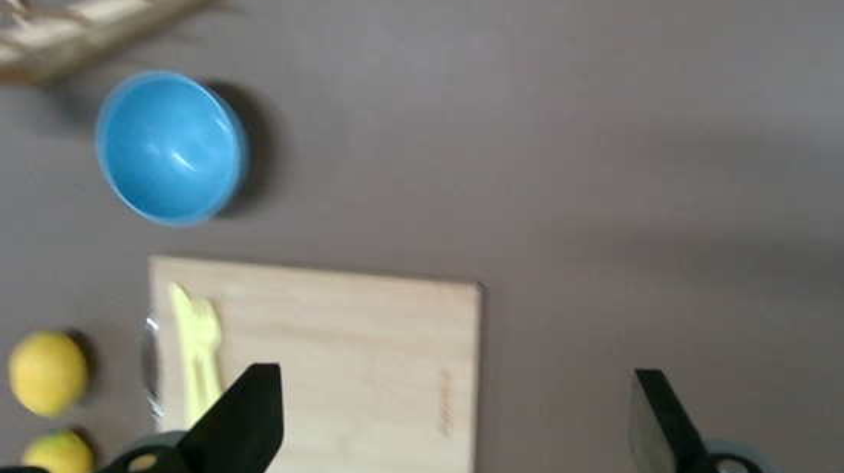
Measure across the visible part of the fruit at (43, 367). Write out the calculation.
Physical size ≈ 7.8 cm
Opposite edges: (19, 344), (76, 400)
Size in the image = √((76 − 19)² + (400 − 344)²) = 80 px
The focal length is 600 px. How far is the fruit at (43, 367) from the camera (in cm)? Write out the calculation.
Distance = focal length × physical size ÷ size in the image = 600 × 7.8 ÷ 80 = 58.5 cm
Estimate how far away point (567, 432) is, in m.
0.569
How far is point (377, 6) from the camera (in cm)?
53.8
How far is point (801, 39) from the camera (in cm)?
49.9
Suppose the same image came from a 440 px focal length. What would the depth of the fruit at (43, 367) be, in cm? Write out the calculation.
Distance = focal length × physical size ÷ size in the image = 440 × 7.8 ÷ 80 = 42.9 cm
